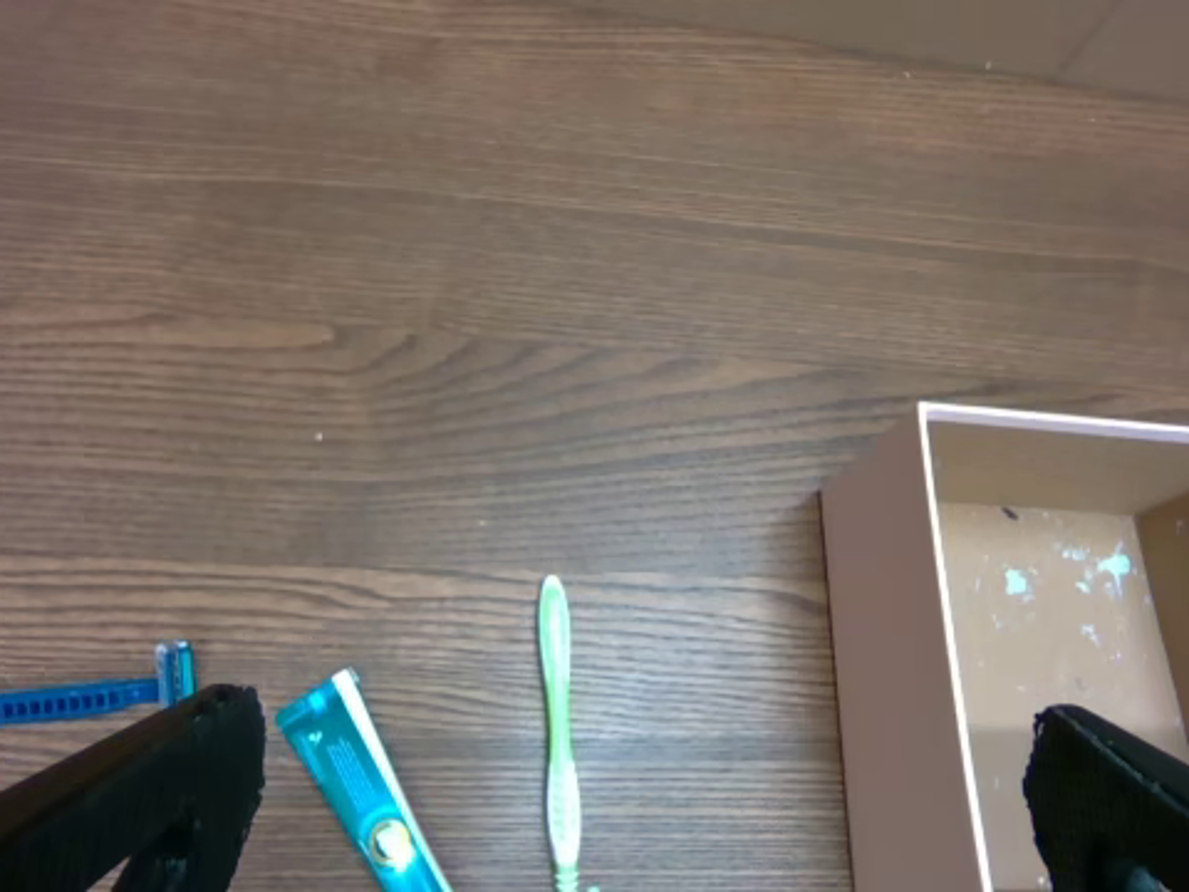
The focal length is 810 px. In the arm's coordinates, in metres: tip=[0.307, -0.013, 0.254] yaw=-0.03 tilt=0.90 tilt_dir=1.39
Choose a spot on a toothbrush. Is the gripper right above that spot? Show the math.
Toothbrush: pixel (566, 816)
Spot straight below the gripper: (514, 788)
Offset right in the image ≈ 0.020 m
Offset up in the image ≈ -0.010 m
Image right, in the arm's axes = (cos(yaw), sin(yaw)) = (cos(-0.03), sin(-0.03)) = (1.000, -0.030)
Image up, in the arm's axes = (-sin(yaw), cos(yaw)) = (0.030, 1.000)
Move = offset right × image right + offset up × image up = 0.020 × (1.000, -0.030) + (-0.010) × (0.030, 1.000) = (0.020, -0.011) m
Target = tip + move = (0.307, -0.013) + (0.020, -0.011) = (0.327, -0.024) m
Length of the move = √(0.020² + (-0.011)²) = 0.023 m
Lined up (within 0.02 m)? 0.023 ≥ 0.02, so no
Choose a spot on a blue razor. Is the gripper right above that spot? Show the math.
Blue razor: pixel (75, 702)
Spot straight below the gripper: (514, 788)
Offset right in the image ≈ -0.174 m
Offset up in the image ≈ 0.028 m
Image right, in the arm's axes = (cos(yaw), sin(yaw)) = (cos(-0.03), sin(-0.03)) = (1.000, -0.030)
Image up, in the arm's axes = (-sin(yaw), cos(yaw)) = (0.030, 1.000)
Move = offset right × image right + offset up × image up = -0.174 × (1.000, -0.030) + 0.028 × (0.030, 1.000) = (-0.173, 0.033) m
Target = tip + move = (0.307, -0.013) + (-0.173, 0.033) = (0.134, 0.020) m
Length of the move = √((-0.173)² + 0.033²) = 0.176 m
Lined up (within 0.02 m)? 0.176 ≥ 0.02, so no
